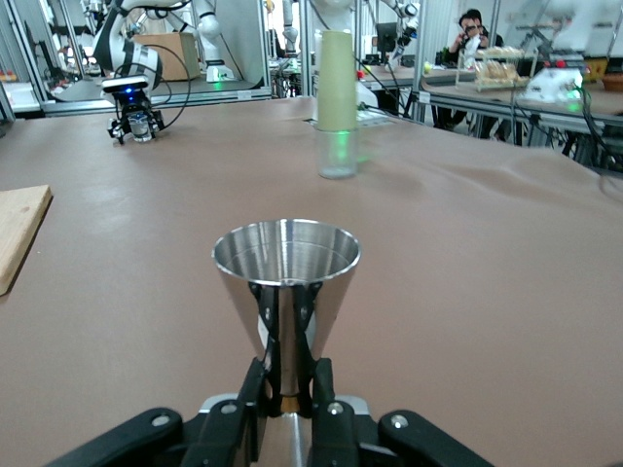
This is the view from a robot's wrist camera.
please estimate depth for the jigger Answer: Somewhere near 14.2 centimeters.
